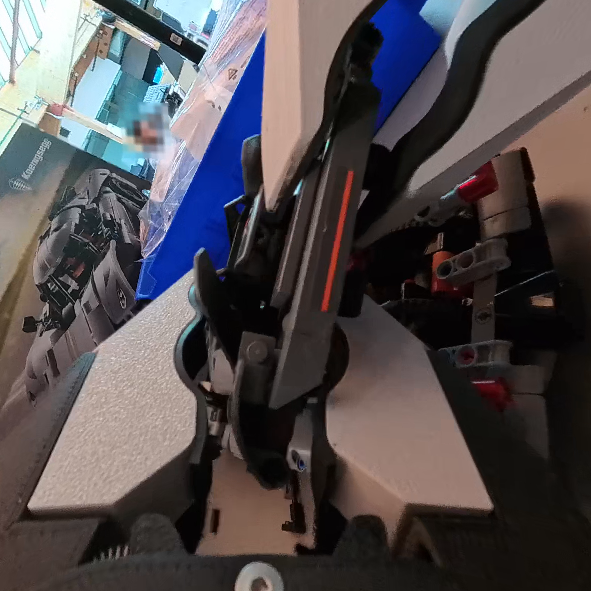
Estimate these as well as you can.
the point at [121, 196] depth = 46 centimetres
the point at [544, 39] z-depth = 7 centimetres
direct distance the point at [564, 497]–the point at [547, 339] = 7 centimetres
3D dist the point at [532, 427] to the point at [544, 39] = 9 centimetres
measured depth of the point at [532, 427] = 11 centimetres
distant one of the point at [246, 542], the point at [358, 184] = the point at [246, 542]
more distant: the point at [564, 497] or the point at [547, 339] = the point at [547, 339]
